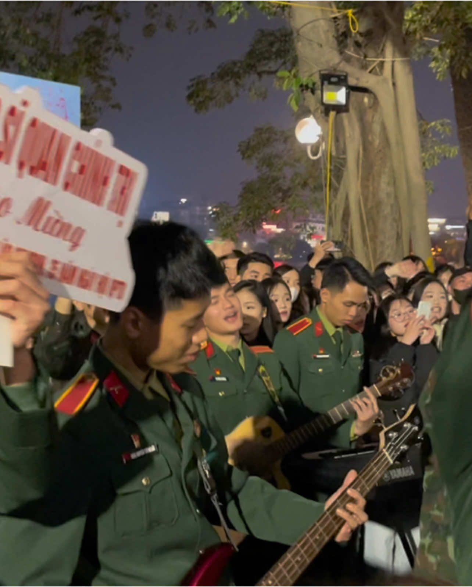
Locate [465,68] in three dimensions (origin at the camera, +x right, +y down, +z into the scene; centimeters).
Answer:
(314, -310, 930)

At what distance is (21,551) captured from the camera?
3.70ft

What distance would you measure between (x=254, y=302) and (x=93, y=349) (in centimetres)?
212

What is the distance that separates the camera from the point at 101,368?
1350 mm

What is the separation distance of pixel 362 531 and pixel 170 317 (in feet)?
6.12

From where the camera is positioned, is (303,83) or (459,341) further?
(303,83)

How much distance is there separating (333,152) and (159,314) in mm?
7775

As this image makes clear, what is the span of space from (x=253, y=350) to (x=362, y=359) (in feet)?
2.50

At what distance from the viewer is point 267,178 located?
16.4 meters

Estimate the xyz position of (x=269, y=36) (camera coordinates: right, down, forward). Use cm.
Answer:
(67, -509, 1341)

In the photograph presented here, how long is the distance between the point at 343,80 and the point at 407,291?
314cm

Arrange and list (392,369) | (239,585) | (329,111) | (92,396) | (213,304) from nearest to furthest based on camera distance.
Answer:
(92,396) < (239,585) < (213,304) < (392,369) < (329,111)

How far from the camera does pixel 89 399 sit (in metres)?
1.24

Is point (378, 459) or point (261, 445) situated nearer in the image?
point (378, 459)

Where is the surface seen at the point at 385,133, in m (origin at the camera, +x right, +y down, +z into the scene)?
(1.80, -1.94, 8.20)

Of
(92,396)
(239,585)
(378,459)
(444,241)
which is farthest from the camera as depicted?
(444,241)

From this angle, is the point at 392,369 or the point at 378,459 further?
the point at 392,369

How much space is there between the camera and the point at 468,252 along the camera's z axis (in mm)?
4539

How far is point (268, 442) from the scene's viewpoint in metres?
2.62

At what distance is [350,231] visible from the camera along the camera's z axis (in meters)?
8.59

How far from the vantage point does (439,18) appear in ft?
27.3

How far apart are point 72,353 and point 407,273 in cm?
417

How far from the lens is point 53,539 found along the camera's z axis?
1.14m
